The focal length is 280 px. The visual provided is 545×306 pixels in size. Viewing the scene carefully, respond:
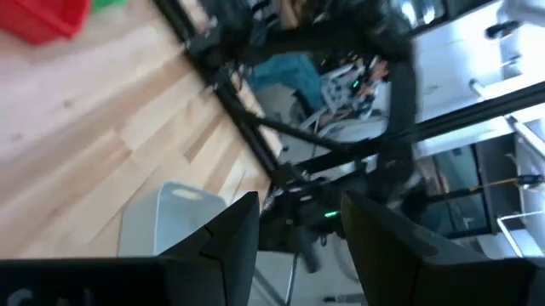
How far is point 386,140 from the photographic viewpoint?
40.0 centimetres

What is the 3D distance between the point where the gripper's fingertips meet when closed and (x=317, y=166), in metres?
0.657

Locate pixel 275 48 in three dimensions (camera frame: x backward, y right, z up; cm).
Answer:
(-57.7, 0.1, 22.7)

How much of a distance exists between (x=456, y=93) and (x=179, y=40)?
5014 mm

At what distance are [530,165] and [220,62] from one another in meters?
5.399

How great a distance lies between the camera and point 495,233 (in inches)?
179.92

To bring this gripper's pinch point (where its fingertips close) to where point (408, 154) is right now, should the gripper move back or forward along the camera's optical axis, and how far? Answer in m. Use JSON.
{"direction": "forward", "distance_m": 0.263}

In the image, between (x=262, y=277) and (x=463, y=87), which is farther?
(x=463, y=87)

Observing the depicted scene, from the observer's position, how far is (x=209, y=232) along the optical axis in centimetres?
7.1

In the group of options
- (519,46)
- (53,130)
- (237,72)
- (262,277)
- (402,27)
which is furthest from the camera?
(519,46)

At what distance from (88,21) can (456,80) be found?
5182 mm

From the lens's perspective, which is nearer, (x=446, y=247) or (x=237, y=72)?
(x=446, y=247)

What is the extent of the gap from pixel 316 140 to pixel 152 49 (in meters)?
0.431

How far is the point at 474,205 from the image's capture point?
4.650 meters

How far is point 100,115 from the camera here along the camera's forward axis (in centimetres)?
40.2

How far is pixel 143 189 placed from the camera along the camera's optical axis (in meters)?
0.427

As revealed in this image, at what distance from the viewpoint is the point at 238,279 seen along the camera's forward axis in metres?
0.073

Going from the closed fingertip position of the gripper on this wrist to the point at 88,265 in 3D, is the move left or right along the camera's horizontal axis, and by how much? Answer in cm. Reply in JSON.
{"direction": "left", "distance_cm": 3.4}

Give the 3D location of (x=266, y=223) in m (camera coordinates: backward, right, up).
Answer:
(-0.420, -0.014, -0.102)

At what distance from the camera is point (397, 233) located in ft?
0.228

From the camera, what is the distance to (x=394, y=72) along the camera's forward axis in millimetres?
425

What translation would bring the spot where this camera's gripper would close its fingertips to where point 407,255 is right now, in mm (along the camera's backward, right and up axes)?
(48, 20, -3)

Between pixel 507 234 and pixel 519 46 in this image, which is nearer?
pixel 519 46

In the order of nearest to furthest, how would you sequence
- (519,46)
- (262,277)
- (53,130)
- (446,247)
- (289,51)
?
(446,247) → (53,130) → (289,51) → (262,277) → (519,46)

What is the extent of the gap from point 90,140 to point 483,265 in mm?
442

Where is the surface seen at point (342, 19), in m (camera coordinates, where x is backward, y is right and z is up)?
(-0.482, 0.119, 0.241)

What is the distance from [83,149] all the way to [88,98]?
81 millimetres
